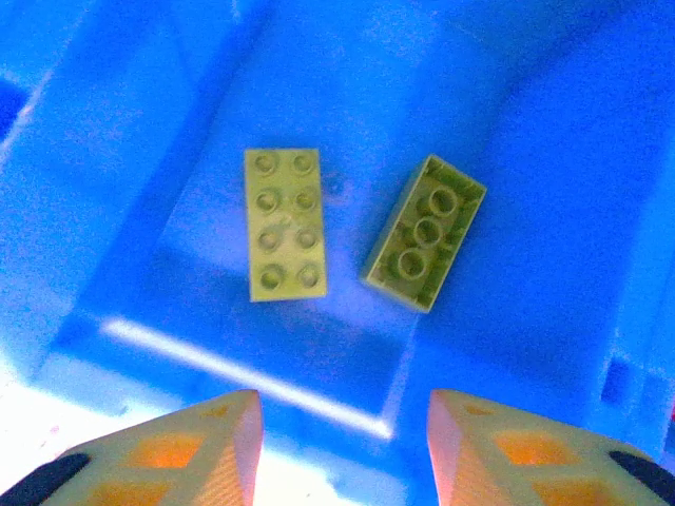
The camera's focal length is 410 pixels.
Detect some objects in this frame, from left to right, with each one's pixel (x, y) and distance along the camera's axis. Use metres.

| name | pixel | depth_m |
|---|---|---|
| blue plastic bin | [126, 127] | 0.116 |
| yellow toy brick | [285, 212] | 0.176 |
| yellow toy brick | [419, 242] | 0.184 |

